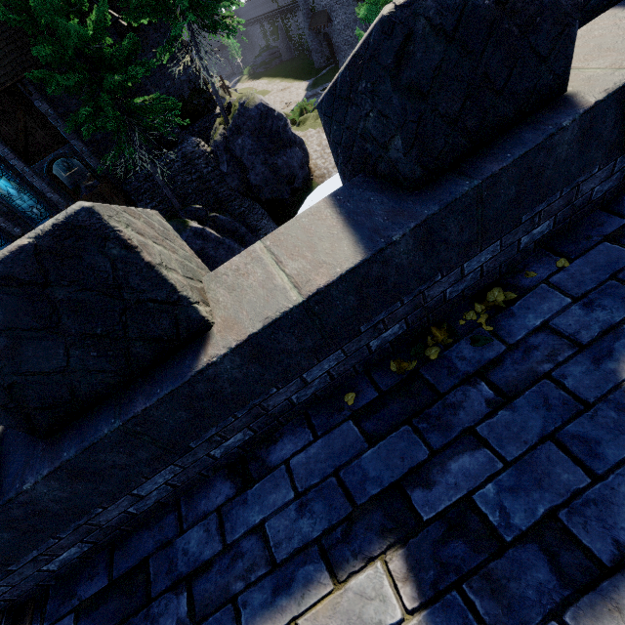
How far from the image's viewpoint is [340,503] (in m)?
2.11

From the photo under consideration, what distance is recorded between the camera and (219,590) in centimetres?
208

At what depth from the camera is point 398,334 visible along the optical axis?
258cm

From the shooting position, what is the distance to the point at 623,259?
239 centimetres

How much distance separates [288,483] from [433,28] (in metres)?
2.93

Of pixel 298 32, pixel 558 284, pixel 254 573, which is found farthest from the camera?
pixel 298 32

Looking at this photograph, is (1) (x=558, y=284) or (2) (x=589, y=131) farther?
(1) (x=558, y=284)

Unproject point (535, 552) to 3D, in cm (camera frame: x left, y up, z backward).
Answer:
(-117, -126, -164)

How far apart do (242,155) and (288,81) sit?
43525mm

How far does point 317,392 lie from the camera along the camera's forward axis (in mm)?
2564

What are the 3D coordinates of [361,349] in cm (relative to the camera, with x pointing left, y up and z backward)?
(-39, -29, -248)

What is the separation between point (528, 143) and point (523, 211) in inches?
19.4

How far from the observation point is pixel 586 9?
315 cm

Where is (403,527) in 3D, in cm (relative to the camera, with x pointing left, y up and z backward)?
(-56, -132, -192)

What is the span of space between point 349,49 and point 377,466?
178 ft

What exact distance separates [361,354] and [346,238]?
934 mm

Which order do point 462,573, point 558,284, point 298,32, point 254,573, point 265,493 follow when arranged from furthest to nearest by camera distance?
point 298,32
point 558,284
point 265,493
point 254,573
point 462,573

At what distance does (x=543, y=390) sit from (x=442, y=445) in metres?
0.75

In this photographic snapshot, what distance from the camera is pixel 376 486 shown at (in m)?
2.08

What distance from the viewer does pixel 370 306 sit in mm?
2215

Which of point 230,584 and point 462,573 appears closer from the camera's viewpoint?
point 462,573

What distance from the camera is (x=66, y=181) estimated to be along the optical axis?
26828mm

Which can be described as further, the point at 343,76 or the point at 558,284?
the point at 558,284
